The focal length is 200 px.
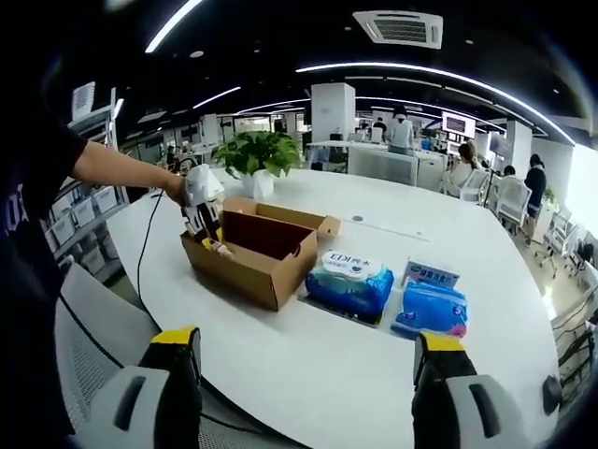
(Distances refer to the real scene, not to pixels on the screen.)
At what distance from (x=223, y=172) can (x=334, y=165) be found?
346.0 cm

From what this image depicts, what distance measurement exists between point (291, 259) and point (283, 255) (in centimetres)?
13.4

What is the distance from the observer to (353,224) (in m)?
0.603

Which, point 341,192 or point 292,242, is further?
point 341,192

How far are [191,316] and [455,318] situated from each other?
466mm

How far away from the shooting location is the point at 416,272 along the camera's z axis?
343mm

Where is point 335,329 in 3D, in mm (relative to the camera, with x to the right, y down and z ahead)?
(45, 146, 300)

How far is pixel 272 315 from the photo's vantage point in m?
0.327

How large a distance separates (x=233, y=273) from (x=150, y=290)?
0.259 metres

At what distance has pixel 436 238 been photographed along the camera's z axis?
523 mm

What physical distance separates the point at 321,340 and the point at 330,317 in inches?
1.85

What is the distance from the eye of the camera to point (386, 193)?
0.873 m

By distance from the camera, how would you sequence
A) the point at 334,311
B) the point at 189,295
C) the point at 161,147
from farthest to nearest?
the point at 161,147 → the point at 189,295 → the point at 334,311

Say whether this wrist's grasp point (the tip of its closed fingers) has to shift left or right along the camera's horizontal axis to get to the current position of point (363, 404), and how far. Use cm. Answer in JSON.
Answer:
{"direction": "right", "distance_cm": 6.0}

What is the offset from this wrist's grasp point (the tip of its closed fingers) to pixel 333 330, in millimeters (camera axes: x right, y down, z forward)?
(29, 91, 171)

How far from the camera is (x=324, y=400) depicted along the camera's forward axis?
0.198 metres

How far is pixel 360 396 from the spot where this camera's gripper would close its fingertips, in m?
0.179

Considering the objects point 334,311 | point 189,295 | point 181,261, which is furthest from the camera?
point 181,261

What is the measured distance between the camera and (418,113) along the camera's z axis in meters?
4.502

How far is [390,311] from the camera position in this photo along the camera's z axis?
1.056 ft

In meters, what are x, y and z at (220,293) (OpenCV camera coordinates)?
(-0.181, 0.108, 0.370)

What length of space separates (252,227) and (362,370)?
0.393m

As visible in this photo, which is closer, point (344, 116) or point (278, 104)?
point (344, 116)

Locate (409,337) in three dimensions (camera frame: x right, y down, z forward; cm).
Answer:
(16.9, 16.0, 27.1)

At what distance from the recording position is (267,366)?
24.4 centimetres

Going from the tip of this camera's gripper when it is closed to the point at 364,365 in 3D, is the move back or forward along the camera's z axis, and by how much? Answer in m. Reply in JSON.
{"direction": "forward", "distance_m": 0.113}
